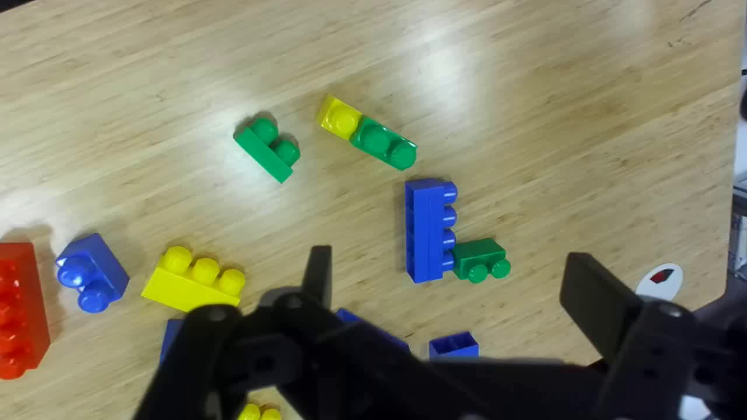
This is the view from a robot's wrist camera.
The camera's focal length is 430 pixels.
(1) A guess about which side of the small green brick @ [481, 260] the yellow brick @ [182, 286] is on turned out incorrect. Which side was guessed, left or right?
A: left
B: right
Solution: B
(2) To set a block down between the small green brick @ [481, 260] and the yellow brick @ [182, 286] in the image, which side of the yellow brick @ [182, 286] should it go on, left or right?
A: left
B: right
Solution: B
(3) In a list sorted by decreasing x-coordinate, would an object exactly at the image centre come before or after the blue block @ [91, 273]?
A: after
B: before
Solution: B
